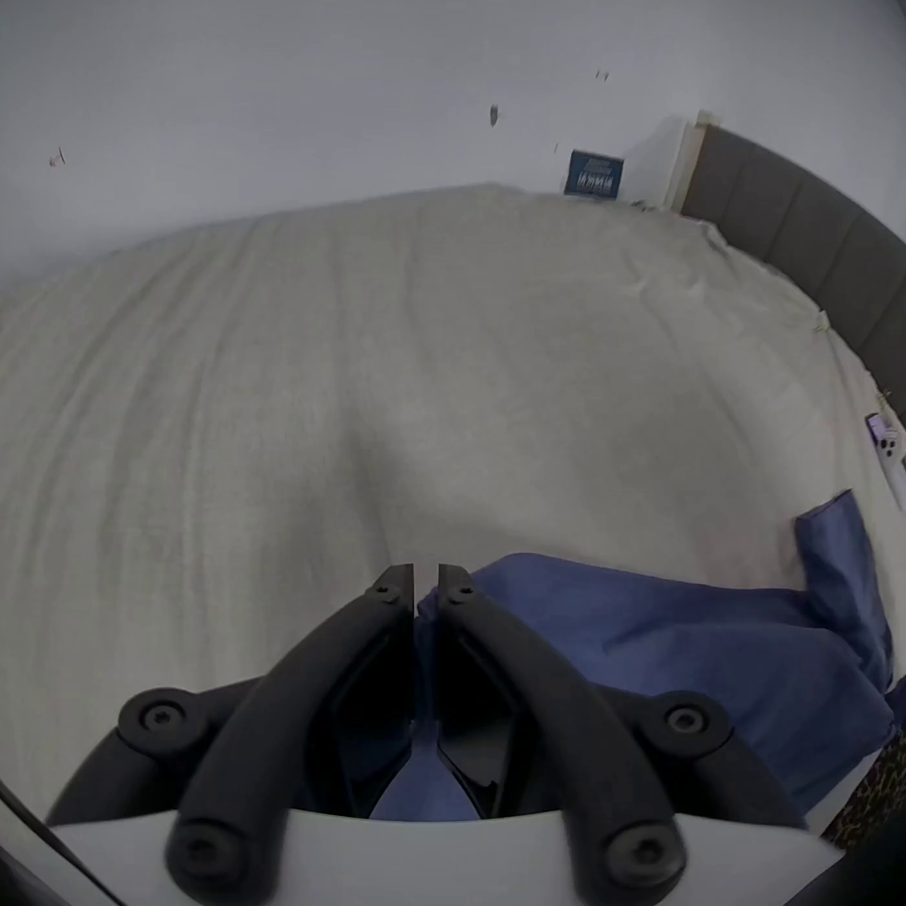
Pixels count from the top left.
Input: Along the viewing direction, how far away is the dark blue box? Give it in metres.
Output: Around 0.775 metres.
